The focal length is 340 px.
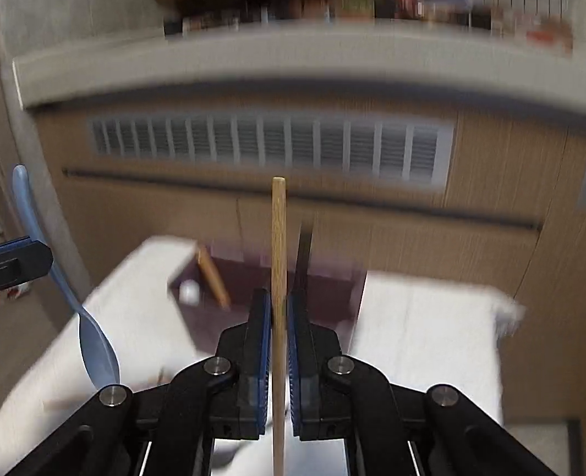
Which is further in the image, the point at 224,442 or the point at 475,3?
the point at 475,3

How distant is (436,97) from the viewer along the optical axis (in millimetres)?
332

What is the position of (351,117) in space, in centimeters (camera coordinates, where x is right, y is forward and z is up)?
(7.0, 37.7, 14.0)

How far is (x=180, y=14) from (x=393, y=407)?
2.415 ft

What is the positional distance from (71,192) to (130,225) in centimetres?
18.8

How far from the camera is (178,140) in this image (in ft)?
1.538

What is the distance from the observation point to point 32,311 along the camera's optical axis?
3.649 ft

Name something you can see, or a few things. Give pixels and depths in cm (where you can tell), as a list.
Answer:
- dark brown utensil box (258,277): 37.2 cm
- wooden chopstick (278,255)
- white table (434,321): 40.2 cm
- spoon (98,352)

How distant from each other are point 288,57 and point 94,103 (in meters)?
0.371

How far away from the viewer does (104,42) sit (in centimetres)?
68.2

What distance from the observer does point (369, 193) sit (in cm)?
42.5

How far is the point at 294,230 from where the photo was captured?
19.45 inches

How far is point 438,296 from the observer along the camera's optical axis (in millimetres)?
437

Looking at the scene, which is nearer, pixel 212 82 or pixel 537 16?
pixel 212 82

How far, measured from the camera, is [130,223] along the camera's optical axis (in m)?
0.612

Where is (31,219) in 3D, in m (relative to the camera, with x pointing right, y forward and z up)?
(-0.128, 0.130, 0.006)

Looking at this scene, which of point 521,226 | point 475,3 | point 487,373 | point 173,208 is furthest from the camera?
point 475,3

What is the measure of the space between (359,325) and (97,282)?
2.391ft
